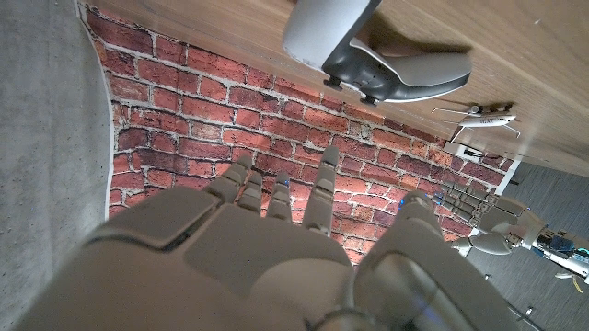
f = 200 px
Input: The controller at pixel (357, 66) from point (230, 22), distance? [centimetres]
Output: Somewhere around 23.8 cm.
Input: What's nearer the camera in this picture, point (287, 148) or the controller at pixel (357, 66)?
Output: Pretty sure it's the controller at pixel (357, 66).
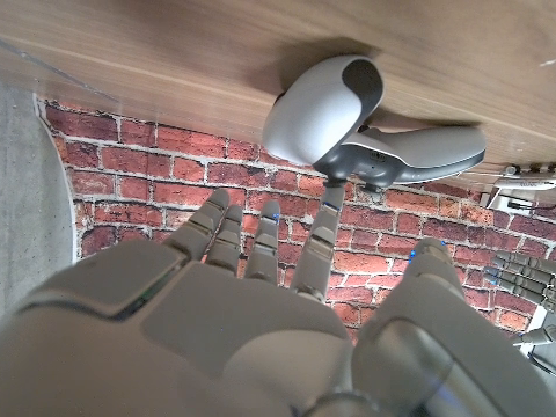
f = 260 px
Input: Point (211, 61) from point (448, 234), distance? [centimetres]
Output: Somewhere around 95.3 cm.
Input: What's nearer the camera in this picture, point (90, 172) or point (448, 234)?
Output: Pretty sure it's point (90, 172).
